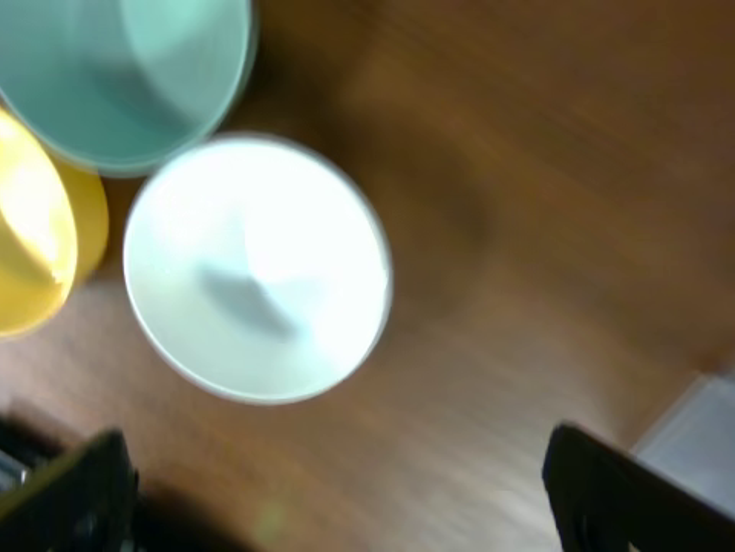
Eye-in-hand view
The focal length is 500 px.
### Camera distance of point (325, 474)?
About 31.4 centimetres from the camera.

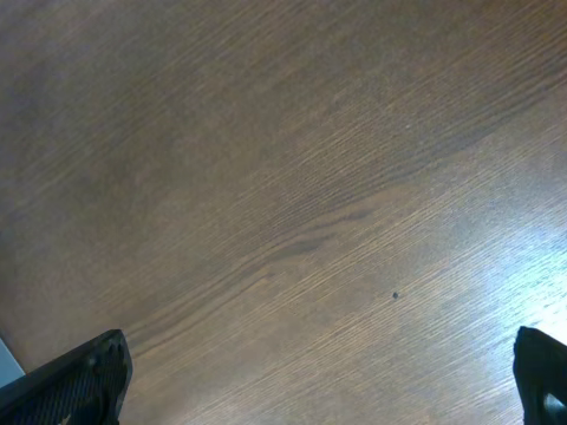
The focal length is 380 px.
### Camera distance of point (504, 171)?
About 29.8 centimetres from the camera.

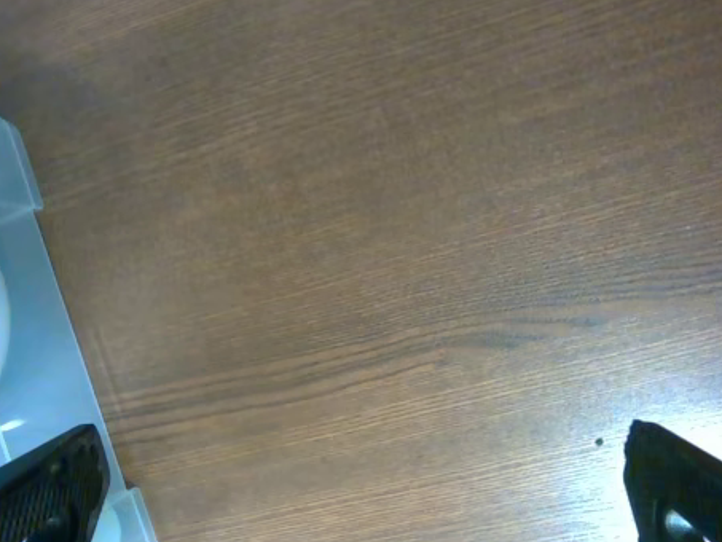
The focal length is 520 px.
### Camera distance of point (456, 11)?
About 32.7 centimetres from the camera.

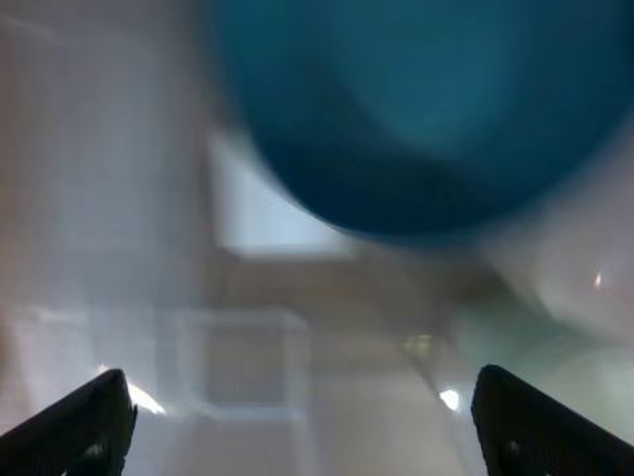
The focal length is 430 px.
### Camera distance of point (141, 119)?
About 23.8 centimetres from the camera.

